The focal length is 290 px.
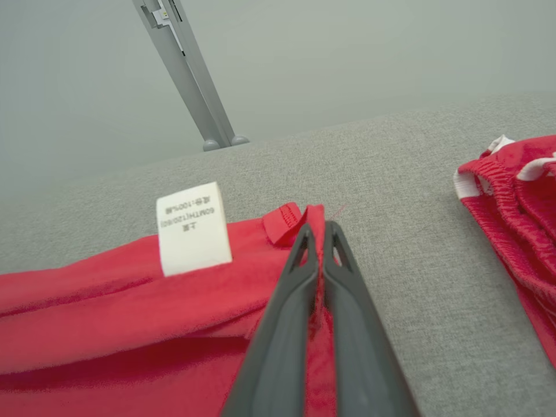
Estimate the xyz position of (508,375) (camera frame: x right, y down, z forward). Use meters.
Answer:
(0.100, 0.074, 0.112)

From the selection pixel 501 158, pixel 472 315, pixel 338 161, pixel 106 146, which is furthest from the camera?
pixel 106 146

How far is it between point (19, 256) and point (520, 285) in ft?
1.25

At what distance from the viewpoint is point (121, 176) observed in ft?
1.18

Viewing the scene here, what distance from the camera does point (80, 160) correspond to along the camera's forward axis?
71.9 centimetres

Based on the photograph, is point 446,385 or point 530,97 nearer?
point 446,385

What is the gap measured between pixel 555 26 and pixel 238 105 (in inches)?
24.38

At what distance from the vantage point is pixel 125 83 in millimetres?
591

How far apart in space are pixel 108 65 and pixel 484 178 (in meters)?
0.66

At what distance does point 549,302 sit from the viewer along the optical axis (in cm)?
11.4

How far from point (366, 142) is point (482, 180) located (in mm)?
128

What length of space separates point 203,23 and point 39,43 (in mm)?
314

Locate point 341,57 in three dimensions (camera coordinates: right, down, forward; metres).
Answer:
(0.118, -0.283, 0.518)

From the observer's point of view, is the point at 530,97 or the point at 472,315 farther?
the point at 530,97

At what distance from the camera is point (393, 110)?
0.57m

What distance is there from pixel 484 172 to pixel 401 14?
455 millimetres

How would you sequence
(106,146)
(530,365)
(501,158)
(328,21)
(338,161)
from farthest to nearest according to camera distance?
(106,146), (328,21), (338,161), (501,158), (530,365)

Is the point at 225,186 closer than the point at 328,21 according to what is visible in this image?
Yes

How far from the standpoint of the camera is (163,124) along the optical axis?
2.120 ft

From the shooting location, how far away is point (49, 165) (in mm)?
735

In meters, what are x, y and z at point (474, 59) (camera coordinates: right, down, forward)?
(0.375, -0.286, 0.498)

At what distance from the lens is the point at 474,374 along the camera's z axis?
0.12m

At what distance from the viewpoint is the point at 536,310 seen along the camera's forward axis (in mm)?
122
